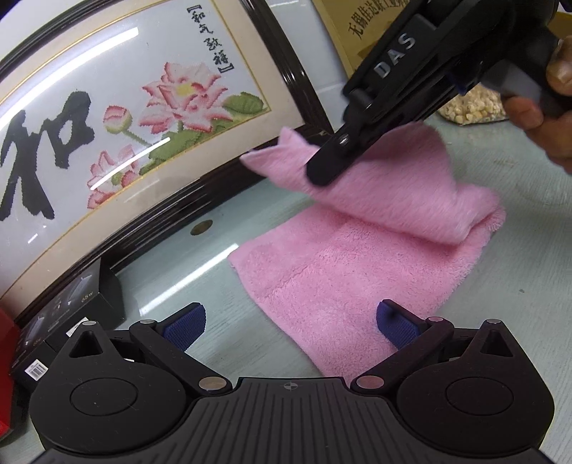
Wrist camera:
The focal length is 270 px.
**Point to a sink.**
I don't see any sink in this image.

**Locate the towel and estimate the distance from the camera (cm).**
(339,278), 19.1 centimetres

